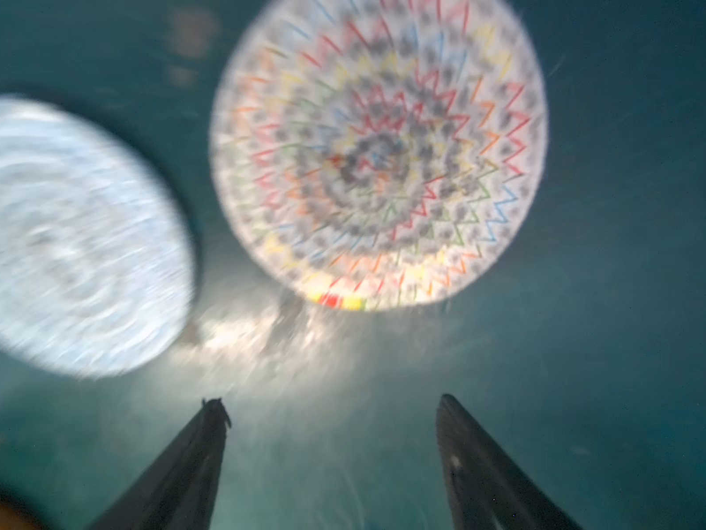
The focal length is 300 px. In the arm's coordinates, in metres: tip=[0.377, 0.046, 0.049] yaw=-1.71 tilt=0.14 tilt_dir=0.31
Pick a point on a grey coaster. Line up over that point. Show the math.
Grey coaster: at (44, 227)
Where the gripper would land: (326, 336)
Gap right in the picture: about -0.109 m
Gap up in the picture: about 0.047 m
Picture right, in the arm's axes = (cos(yaw), sin(yaw)) = (cos(-1.71), sin(-1.71)) = (-0.139, -0.990)
Picture up, in the arm's axes = (-sin(yaw), cos(yaw)) = (0.990, -0.139)
Move = gap right * picture right + gap up * picture up = -0.109 * (-0.139, -0.990) + 0.047 * (0.990, -0.139) = (0.062, 0.101) m
Target = tip + move = (0.377, 0.046) + (0.062, 0.101) = (0.439, 0.147) m
Length of the move = sqrt(0.062^2 + 0.101^2) = 0.119 m
Lined up before the move (within 0.02 m)? 0.119 >= 0.02, so no
